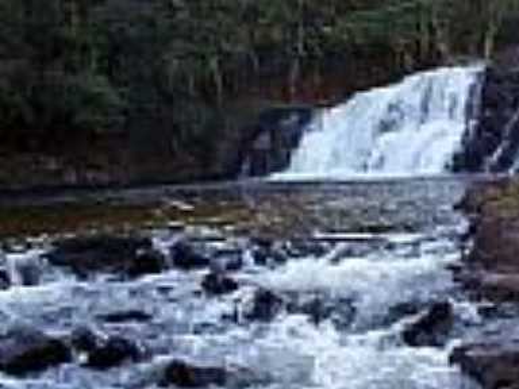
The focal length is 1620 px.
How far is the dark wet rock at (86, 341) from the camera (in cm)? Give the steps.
Edges: (69, 340), (102, 340)
True size ~ 32.0 cm
Apparent size = 102 - 69 = 33 px
Depth = focal length * true size / apparent size = 1620 * 32.0 / 33 = 1570.9 cm
